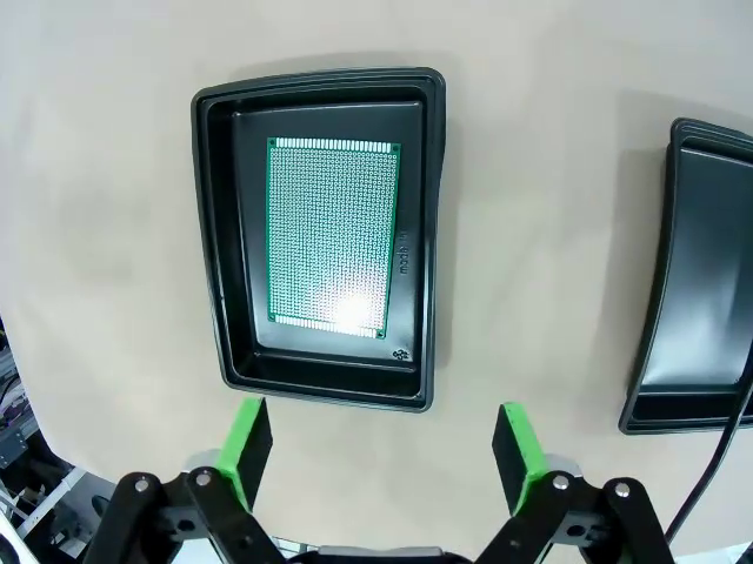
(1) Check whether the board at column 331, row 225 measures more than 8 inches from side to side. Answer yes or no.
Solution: No
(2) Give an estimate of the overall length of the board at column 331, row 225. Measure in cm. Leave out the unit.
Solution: 11.9
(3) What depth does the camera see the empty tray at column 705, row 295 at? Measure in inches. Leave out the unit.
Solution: 8.4
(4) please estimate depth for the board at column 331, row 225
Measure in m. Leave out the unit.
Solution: 0.247
